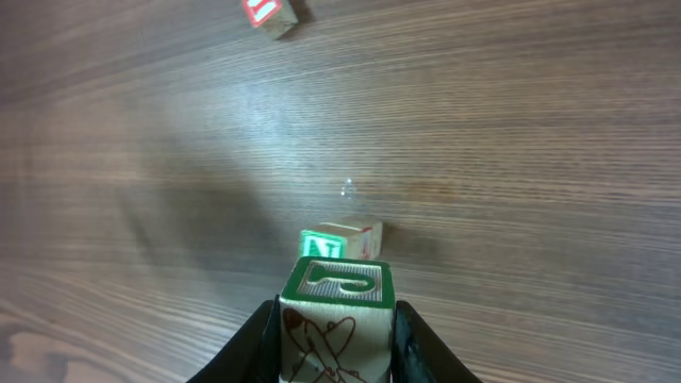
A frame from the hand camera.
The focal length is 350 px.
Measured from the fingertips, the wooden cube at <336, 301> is 0.4 in away.
